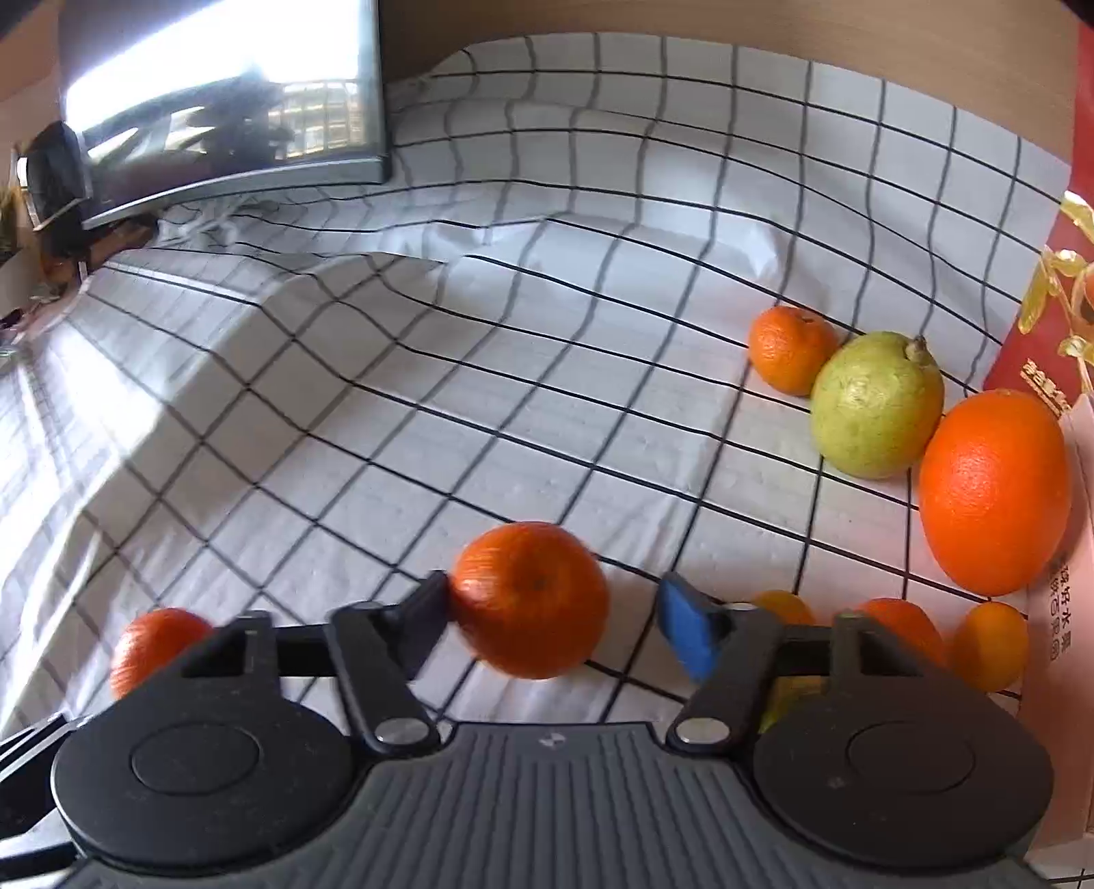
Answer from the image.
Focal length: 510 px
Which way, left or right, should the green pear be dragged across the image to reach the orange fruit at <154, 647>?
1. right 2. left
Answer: 2
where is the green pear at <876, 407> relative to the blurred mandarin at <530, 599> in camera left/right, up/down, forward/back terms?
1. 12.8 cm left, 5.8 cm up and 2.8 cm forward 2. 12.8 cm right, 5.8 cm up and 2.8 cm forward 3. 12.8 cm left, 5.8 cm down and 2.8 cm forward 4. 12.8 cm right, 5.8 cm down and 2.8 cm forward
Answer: 2
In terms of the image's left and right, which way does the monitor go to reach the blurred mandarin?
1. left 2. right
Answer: 2
